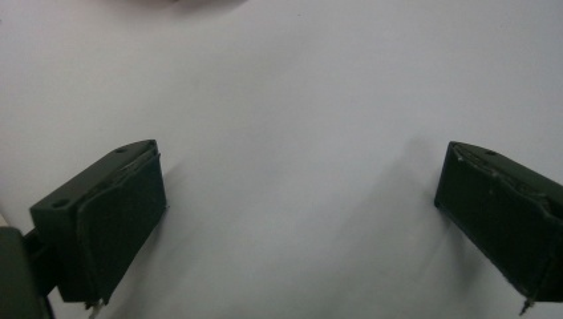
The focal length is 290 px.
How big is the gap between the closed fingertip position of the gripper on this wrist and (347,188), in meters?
0.02

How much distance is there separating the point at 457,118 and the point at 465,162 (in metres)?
0.05

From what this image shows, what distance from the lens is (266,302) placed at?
0.283 feet

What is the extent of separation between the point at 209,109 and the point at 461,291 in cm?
10.7

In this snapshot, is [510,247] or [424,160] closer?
[510,247]

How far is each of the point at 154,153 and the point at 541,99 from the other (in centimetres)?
15.2

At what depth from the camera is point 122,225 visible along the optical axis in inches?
2.67

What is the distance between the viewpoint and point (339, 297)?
8.8 centimetres

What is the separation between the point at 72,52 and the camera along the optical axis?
0.12m

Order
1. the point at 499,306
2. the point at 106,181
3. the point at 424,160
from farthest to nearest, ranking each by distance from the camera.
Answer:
the point at 424,160 > the point at 499,306 > the point at 106,181

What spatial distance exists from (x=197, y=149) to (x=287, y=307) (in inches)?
2.42

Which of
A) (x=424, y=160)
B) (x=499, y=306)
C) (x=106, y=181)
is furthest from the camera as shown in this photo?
(x=424, y=160)

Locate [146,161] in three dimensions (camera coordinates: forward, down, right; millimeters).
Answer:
(78, 0, -37)

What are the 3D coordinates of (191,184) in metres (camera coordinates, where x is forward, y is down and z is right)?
(0.100, 0.008, -0.031)

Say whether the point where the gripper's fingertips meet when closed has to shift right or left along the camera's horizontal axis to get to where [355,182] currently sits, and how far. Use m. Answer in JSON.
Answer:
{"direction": "right", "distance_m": 0.021}

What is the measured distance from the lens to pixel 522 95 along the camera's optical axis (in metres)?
0.12

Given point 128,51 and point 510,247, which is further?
point 128,51

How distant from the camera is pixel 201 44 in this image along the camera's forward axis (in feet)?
0.41

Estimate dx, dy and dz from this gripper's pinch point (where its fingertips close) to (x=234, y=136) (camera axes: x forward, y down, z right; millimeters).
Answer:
(1, -4, -22)

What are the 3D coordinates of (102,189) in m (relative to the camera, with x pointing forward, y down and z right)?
(0.062, 0.006, -0.039)

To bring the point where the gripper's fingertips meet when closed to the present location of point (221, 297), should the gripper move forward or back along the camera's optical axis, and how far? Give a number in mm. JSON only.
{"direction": "back", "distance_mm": 21}

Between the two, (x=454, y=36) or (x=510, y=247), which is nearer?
(x=510, y=247)

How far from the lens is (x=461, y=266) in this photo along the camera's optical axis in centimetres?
9.2

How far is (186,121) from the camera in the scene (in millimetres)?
110

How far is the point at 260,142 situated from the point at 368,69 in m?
0.06

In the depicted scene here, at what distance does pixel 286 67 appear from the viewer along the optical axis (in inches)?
4.83

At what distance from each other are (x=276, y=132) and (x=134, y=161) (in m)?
0.05
